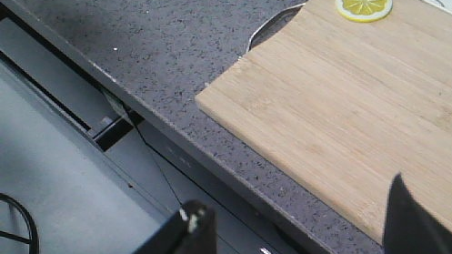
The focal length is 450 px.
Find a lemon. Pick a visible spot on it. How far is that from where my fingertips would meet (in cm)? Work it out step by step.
Where the fingertips would meet: at (299, 229), depth ≈ 11.7 cm
Lemon: at (362, 3), depth ≈ 46.7 cm
Forward = object depth − fingertip depth = 46.7 − 11.7 = 35.0 cm
Right of the fingertips ≈ 7.4 cm
Down from the fingertips ≈ -14.0 cm
Total distance = √(forward² + right² + down²) = √(35.0² + 7.4² + (-14.0)²) = 38.4 cm
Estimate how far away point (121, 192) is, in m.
1.261
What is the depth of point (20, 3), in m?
0.520
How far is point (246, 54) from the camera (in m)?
0.433
